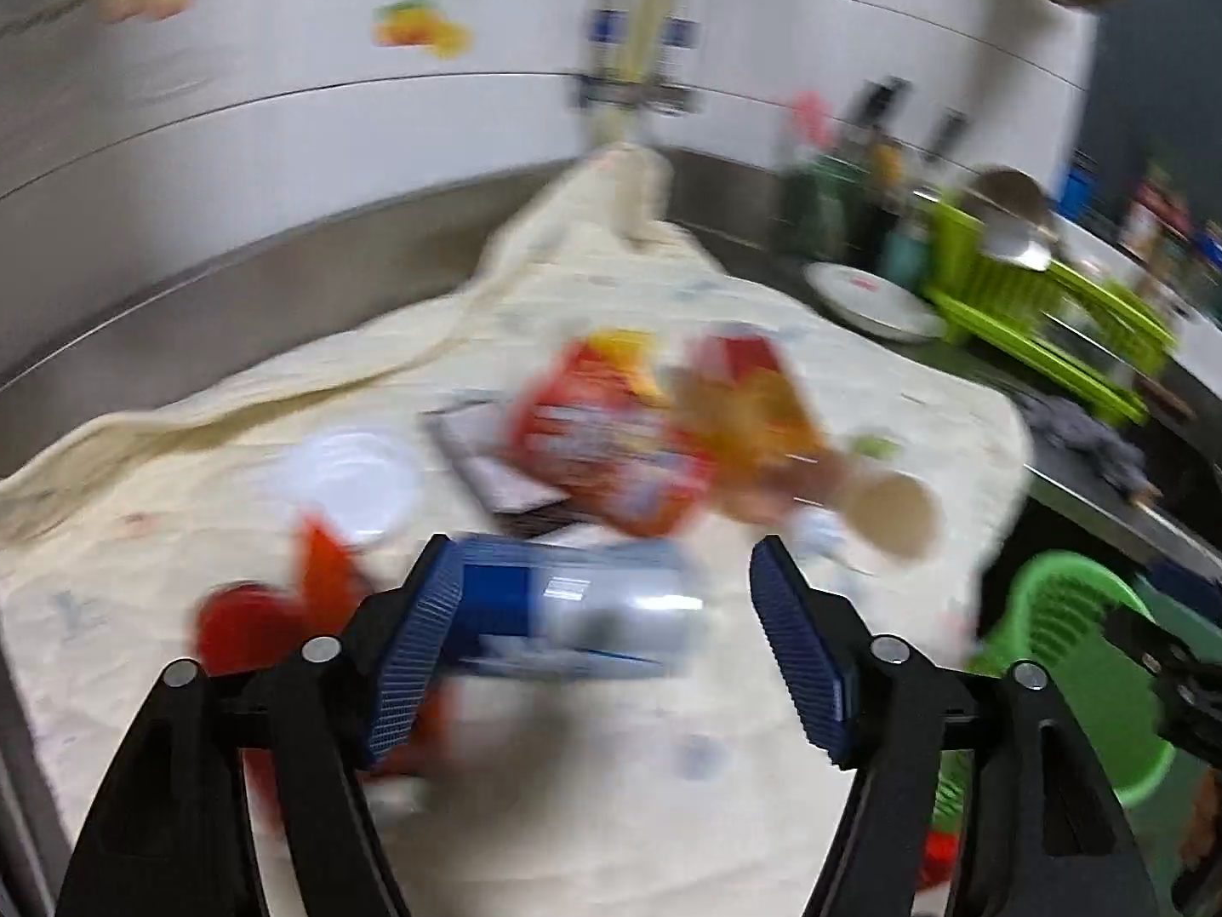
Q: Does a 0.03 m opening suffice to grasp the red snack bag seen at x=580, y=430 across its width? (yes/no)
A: No
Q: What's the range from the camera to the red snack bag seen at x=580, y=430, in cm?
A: 25.7 cm
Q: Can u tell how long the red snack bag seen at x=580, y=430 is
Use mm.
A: 99 mm
